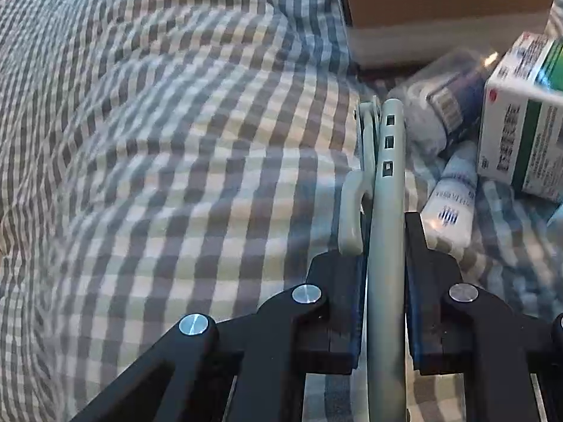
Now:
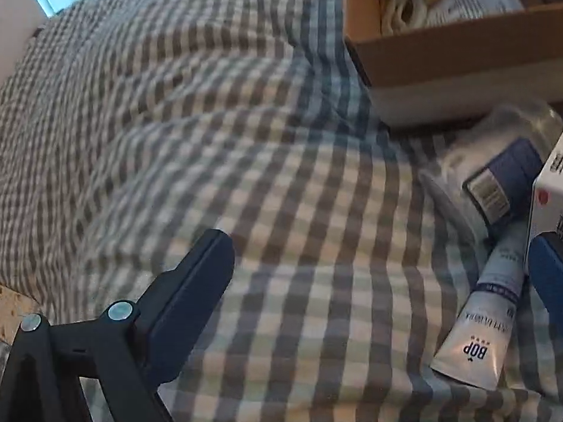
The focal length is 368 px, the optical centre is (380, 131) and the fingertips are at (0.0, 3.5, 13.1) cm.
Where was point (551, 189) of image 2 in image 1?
[499, 88]
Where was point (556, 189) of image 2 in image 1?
[502, 88]
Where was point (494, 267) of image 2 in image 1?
[454, 165]
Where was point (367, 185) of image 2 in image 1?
[346, 104]
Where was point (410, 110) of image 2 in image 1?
[381, 50]
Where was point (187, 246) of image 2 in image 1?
[207, 127]
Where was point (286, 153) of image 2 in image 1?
[279, 76]
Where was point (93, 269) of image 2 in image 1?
[98, 167]
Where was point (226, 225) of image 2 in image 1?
[239, 115]
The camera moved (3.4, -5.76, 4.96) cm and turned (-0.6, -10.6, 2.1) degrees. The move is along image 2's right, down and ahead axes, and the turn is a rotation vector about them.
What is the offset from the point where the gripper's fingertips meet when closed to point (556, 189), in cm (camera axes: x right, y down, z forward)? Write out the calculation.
Same point in image 1: (502, 88)
Lens distortion: too large to triangulate
Estimated depth ≈ 14.2 cm
Right of the camera ≈ 7.5 cm
Down from the camera ≈ 2.5 cm
From the fingertips = (right, down, depth) − fingertips = (7.5, 2.5, 14.2) − (0.0, 3.5, 13.1) = (7.5, -1.0, 1.1) cm
Between the fingers? no
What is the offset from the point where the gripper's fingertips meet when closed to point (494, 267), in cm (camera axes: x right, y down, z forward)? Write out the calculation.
Same point in image 1: (454, 165)
Lens distortion: too large to triangulate
Estimated depth ≈ 19.0 cm
Right of the camera ≈ 6.4 cm
Down from the camera ≈ 7.7 cm
From the fingertips = (right, down, depth) − fingertips = (6.4, 7.7, 19.0) − (0.0, 3.5, 13.1) = (6.4, 4.2, 5.9) cm
Between the fingers? no
